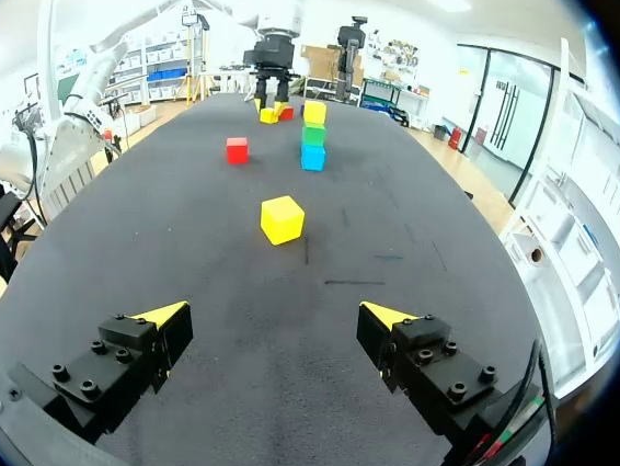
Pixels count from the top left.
What depth does the camera see the spot at (451, 332) at?
=> Roughly 16.5 centimetres from the viewpoint.
From the camera's viewpoint, is the spot at (278, 76) closer in than the spot at (257, 345)?
=> No
Let me know whether the spot at (459, 321) is farther from the camera than 10 centimetres.
=> Yes
Tell me the distance between the camera and the spot at (343, 101).
=> It's 239.2 centimetres away.
Please give distance of the spot at (451, 332) from the spot at (257, 345).
=> Best guess: 16.5 centimetres.
